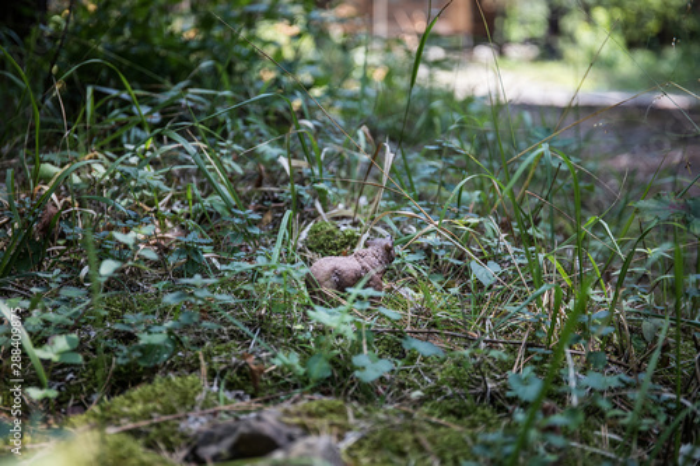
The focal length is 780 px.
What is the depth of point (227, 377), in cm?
68.7
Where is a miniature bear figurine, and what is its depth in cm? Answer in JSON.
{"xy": [354, 266], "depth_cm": 81.6}
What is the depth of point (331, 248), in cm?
93.4
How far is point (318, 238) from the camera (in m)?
0.943
